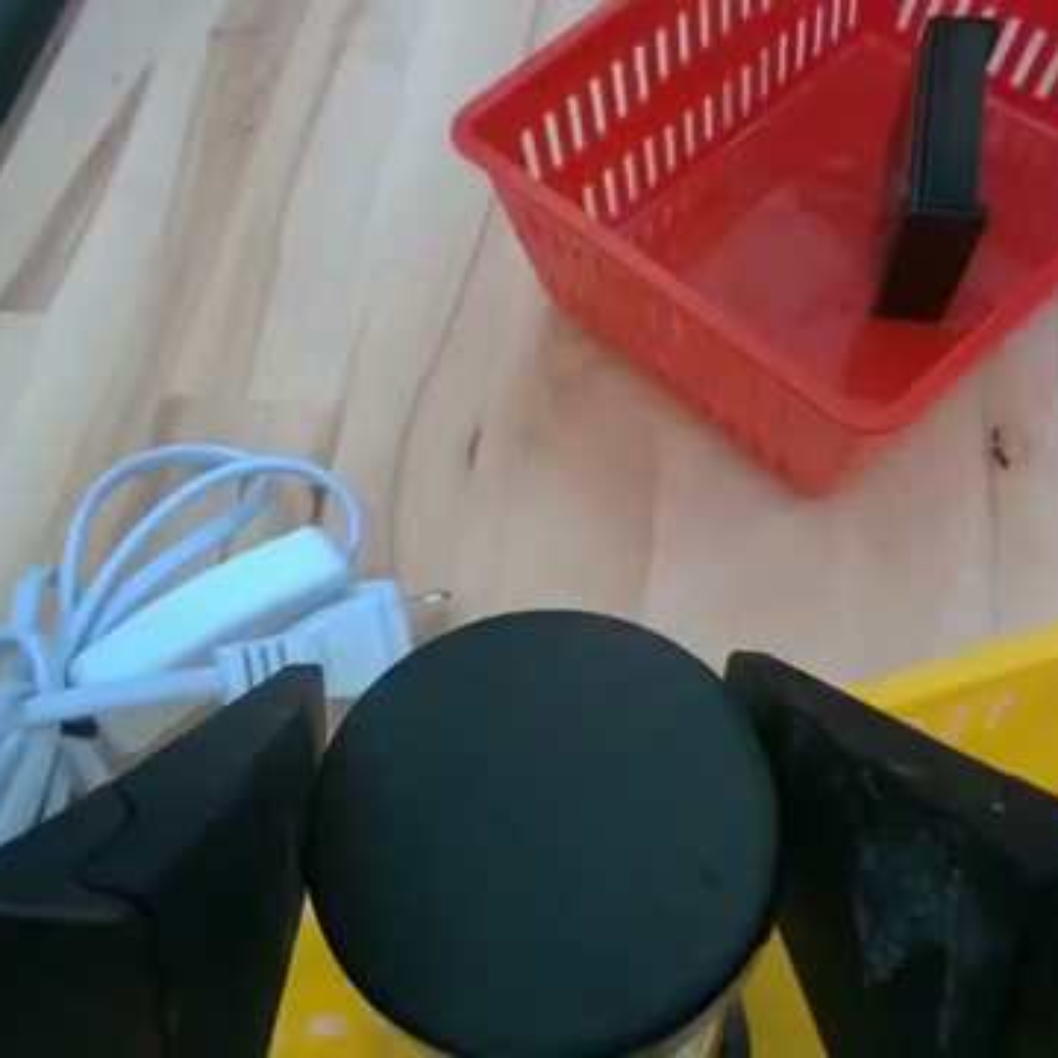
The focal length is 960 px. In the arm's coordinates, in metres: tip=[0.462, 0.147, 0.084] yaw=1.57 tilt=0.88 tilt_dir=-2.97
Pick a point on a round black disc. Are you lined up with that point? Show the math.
Round black disc: pixel (545, 824)
Where the gripper would land if lowered vertically: (535, 704)
Error right in the image ≈ 0.002 m
Error up in the image ≈ -0.018 m
Image right, in the arm's axes = (cos(yaw), sin(yaw)) = (cos(1.57), sin(1.57)) = (0.001, 1.000)
Image up, in the arm's axes = (-sin(yaw), cos(yaw)) = (-1.000, 0.001)
Move = error right × image right + error up × image up = 0.002 × (0.001, 1.000) + (-0.018) × (-1.000, 0.001) = (0.018, 0.002) m
Target = tip + move = (0.462, 0.147) + (0.018, 0.002) = (0.480, 0.149) m
Distance to move = √(0.018² + 0.002²) = 0.018 m
Lined up (within 0.02 m)? 0.018 < 0.02, so yes
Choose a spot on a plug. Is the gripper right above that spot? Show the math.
Plug: pixel (351, 633)
Where the gripper would land if lowered vertically: (535, 704)
Error right in the image ≈ -0.043 m
Error up in the image ≈ 0.038 m
Image right, in the arm's axes = (cos(yaw), sin(yaw)) = (cos(1.57), sin(1.57)) = (0.001, 1.000)
Image up, in the arm's axes = (-sin(yaw), cos(yaw)) = (-1.000, 0.001)
Move = error right × image right + error up × image up = -0.043 × (0.001, 1.000) + 0.038 × (-1.000, 0.001) = (-0.038, -0.043) m
Target = tip + move = (0.462, 0.147) + (-0.038, -0.043) = (0.424, 0.104) m
Distance to move = √((-0.038)² + (-0.043)²) = 0.057 m
Lined up (within 0.02 m)? 0.057 ≥ 0.02, so no
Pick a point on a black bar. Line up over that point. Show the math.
Black bar: pixel (941, 160)
Where the gripper would land if lowered vertically: (535, 704)
Error right in the image ≈ 0.086 m
Error up in the image ≈ 0.130 m
Image right, in the arm's axes = (cos(yaw), sin(yaw)) = (cos(1.57), sin(1.57)) = (0.001, 1.000)
Image up, in the arm's axes = (-sin(yaw), cos(yaw)) = (-1.000, 0.001)
Move = error right × image right + error up × image up = 0.086 × (0.001, 1.000) + 0.130 × (-1.000, 0.001) = (-0.130, 0.086) m
Target = tip + move = (0.462, 0.147) + (-0.130, 0.086) = (0.332, 0.233) m
Distance to move = √((-0.130)² + 0.086²) = 0.156 m
Lined up already (within 0.02 m)? 0.156 ≥ 0.02, so no
